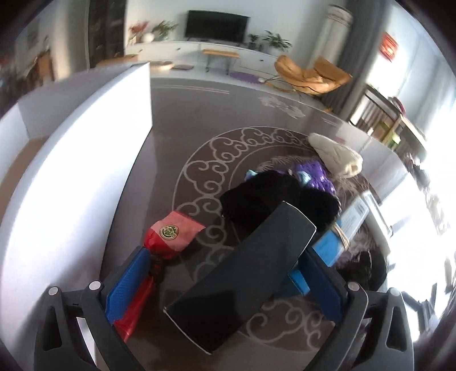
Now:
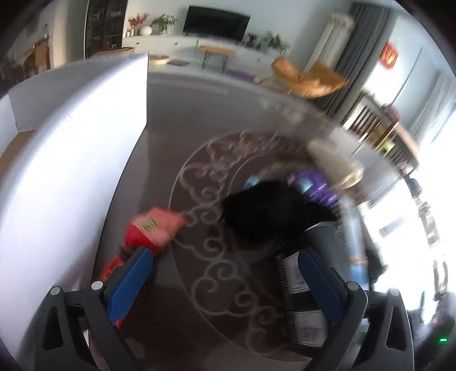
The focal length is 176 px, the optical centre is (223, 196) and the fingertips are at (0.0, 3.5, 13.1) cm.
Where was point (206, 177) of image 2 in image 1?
[209, 170]
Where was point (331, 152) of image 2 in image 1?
[332, 143]
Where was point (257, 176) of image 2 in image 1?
[258, 168]
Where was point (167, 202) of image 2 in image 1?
[172, 195]
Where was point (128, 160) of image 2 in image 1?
[136, 160]
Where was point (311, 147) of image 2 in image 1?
[312, 138]
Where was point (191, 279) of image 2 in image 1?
[193, 265]
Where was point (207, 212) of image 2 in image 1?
[209, 202]
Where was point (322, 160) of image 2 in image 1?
[323, 150]
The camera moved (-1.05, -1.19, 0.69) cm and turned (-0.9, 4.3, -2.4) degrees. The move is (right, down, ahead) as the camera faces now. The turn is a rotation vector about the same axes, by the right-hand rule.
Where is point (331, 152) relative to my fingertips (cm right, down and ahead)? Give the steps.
Same point in image 1: (332, 143)
Lens distortion: too large to triangulate
Depth ~ 22.2 cm
Right of the camera ~ 16.2 cm
Down from the camera ~ -6.6 cm
Offset = (right, down, depth) - fingertips = (16.2, -6.6, 22.2) - (0.0, 3.5, 13.1) = (16.2, -10.1, 9.1) cm
Would closing now pinch that exact spot? no
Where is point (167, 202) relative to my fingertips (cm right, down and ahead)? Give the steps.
Same point in image 1: (172, 195)
Lens distortion: too large to triangulate
Depth ~ 15.6 cm
Right of the camera = (x - centre x) * depth / focal length = (167 - 223) * 15.6 / 176 = -5.0 cm
Down from the camera = (y - centre y) * depth / focal length = (202 - 196) * 15.6 / 176 = 0.5 cm
Offset = (right, down, depth) - fingertips = (-5.0, 0.5, 15.6) - (0.0, 3.5, 13.1) = (-5.0, -3.0, 2.5) cm
Would closing now pinch that exact spot? no
